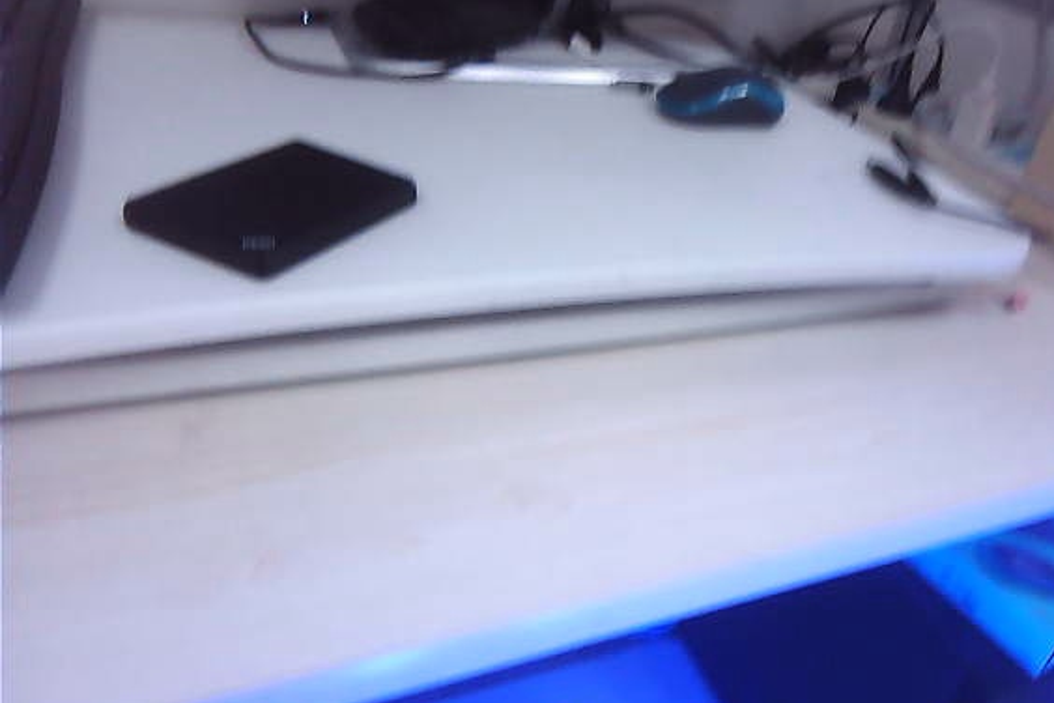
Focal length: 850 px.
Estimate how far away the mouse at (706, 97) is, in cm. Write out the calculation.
Real size ≈ 9.5 cm
Endpoints: (656, 97), (783, 97)
Apparent size = 783 - 656 = 127 px
Depth = focal length × real size / apparent size = 850 × 9.5 / 127 = 63.6 cm
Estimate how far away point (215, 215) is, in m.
0.392
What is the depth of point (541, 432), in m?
0.400
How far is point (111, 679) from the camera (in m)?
0.270
